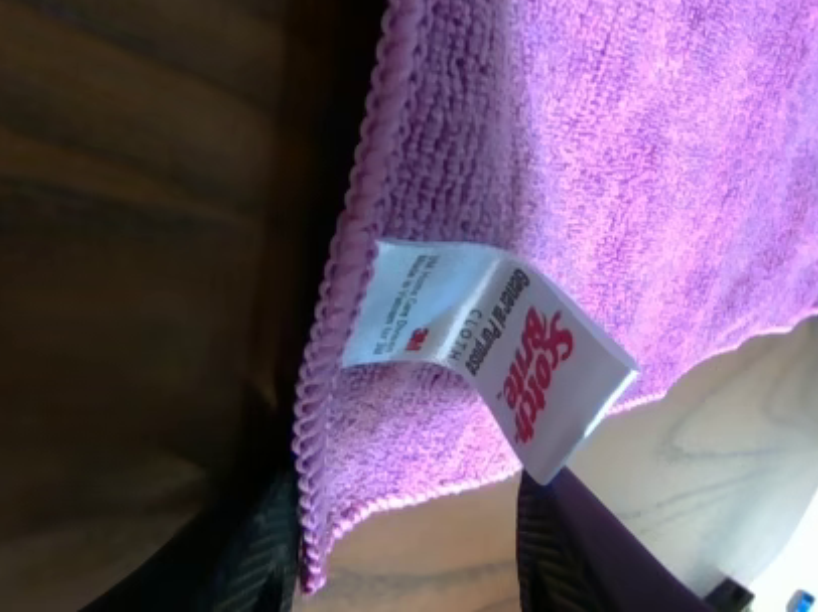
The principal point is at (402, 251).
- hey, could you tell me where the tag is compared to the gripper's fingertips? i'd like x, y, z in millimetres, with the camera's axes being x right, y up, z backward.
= (10, 25, 1)
